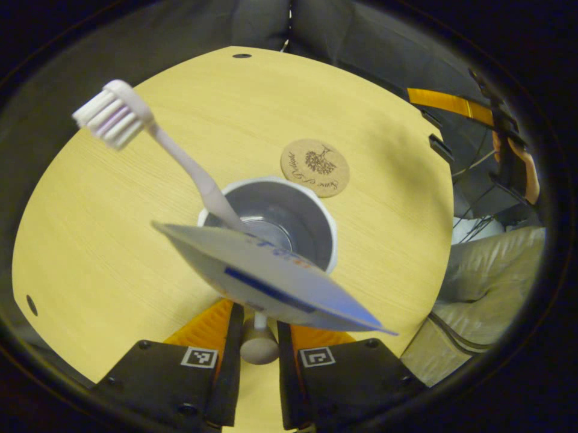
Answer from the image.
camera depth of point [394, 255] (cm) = 22.0
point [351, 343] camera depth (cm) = 6.9
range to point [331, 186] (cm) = 22.7
